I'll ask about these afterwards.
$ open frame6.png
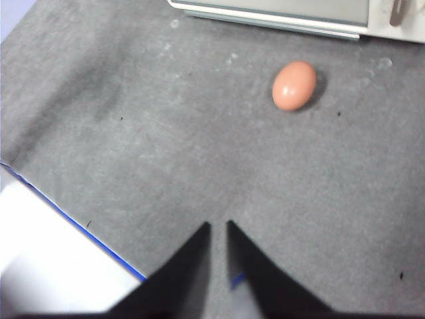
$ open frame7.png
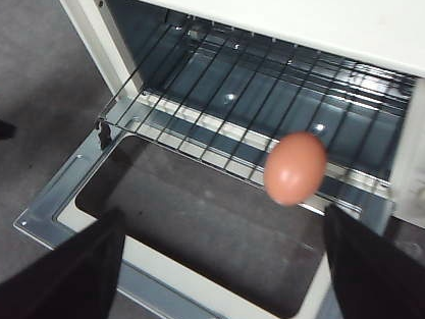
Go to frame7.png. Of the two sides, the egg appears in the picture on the right.
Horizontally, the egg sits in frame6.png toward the right.
